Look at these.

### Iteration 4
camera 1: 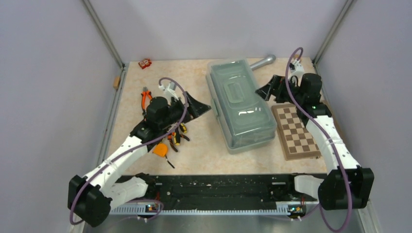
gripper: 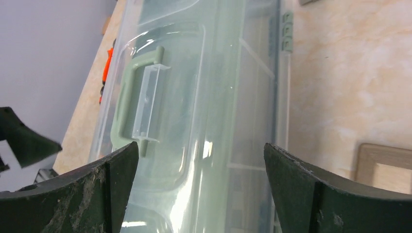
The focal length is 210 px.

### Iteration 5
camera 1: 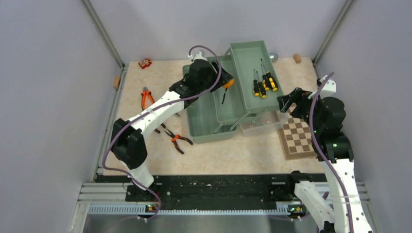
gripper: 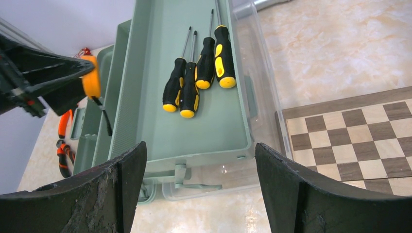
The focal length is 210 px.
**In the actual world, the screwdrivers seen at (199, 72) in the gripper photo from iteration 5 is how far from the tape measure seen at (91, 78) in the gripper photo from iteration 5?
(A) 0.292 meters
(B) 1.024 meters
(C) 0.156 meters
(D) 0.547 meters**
C


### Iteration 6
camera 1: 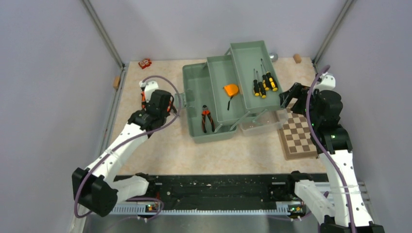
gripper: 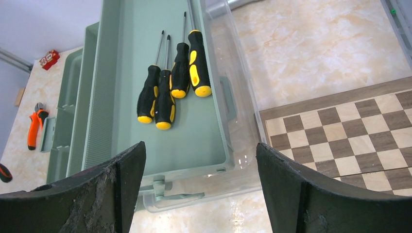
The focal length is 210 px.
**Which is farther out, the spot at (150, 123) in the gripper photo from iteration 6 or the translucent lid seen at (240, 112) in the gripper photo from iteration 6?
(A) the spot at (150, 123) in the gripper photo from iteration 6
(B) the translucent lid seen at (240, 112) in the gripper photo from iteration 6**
B

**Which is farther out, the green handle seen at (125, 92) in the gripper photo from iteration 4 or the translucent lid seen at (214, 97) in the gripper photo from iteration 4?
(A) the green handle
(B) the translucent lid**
A

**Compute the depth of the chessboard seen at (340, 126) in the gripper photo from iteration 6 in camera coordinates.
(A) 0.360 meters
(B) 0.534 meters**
A

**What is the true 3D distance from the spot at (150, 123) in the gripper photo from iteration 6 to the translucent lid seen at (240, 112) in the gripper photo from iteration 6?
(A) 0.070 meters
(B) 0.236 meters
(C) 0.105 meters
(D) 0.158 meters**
B

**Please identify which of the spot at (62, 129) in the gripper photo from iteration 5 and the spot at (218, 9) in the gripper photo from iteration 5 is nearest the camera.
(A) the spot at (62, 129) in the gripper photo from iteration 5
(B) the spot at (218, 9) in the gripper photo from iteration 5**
B

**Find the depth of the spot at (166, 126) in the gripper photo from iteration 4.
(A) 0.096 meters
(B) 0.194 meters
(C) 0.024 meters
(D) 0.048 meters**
B

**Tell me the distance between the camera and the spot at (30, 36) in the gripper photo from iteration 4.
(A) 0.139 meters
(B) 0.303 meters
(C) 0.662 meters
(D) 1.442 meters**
C

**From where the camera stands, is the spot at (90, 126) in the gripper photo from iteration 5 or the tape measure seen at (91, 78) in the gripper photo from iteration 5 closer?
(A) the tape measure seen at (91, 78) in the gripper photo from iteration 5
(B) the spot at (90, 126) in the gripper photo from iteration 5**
A

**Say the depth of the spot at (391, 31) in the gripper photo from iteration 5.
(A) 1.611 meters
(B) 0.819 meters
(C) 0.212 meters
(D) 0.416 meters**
D

